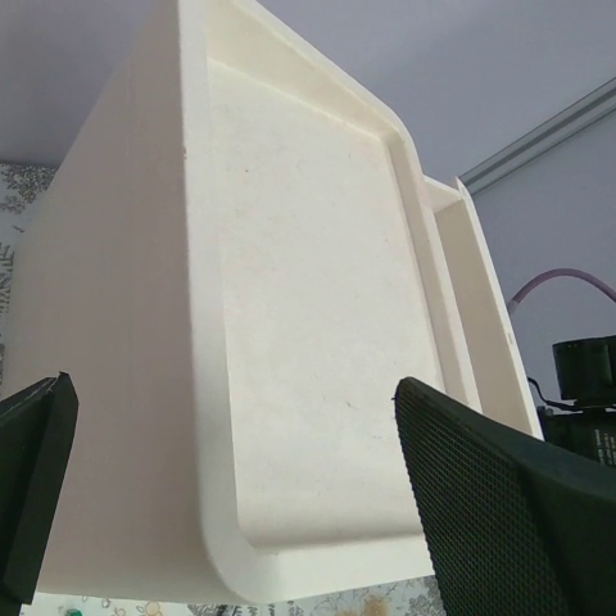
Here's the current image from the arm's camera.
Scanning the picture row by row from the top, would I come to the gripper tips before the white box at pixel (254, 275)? no
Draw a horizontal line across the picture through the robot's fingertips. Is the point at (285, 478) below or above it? below
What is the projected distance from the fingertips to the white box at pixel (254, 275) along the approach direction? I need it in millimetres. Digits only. 92
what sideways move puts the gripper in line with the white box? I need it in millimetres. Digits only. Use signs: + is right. +9
